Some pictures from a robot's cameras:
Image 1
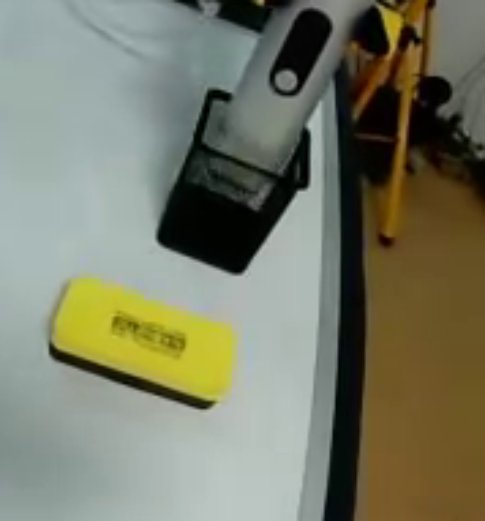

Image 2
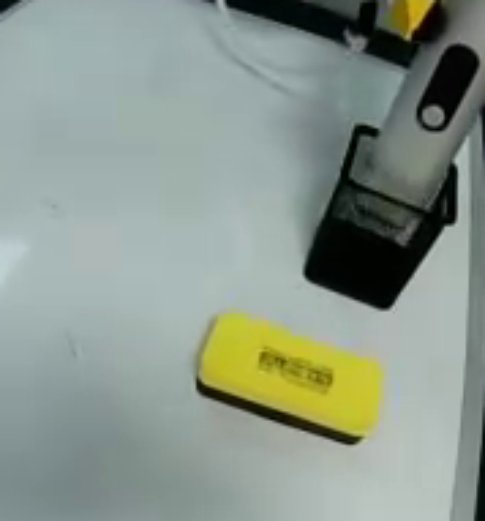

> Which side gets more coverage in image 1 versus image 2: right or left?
Right
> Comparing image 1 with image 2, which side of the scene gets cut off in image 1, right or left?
Left
